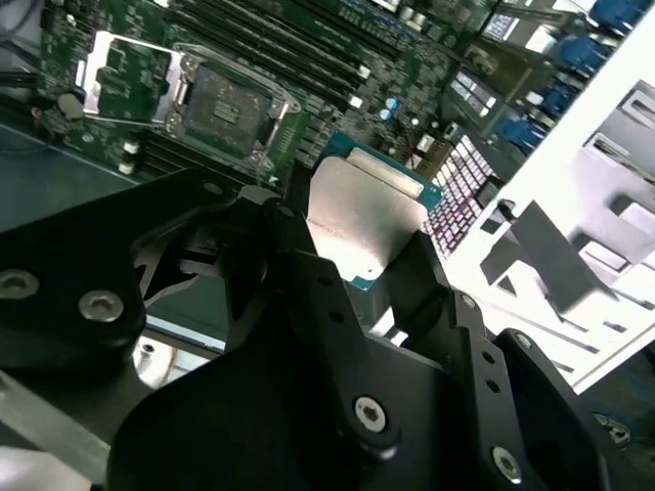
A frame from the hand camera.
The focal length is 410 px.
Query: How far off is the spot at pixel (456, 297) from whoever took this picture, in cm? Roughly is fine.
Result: 12
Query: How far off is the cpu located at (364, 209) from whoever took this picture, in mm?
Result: 147
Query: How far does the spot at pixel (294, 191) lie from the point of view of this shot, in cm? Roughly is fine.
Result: 13
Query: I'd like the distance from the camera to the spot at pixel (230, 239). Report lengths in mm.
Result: 108
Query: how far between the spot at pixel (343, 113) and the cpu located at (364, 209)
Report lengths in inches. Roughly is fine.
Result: 8
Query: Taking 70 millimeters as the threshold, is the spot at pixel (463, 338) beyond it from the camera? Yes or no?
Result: Yes.
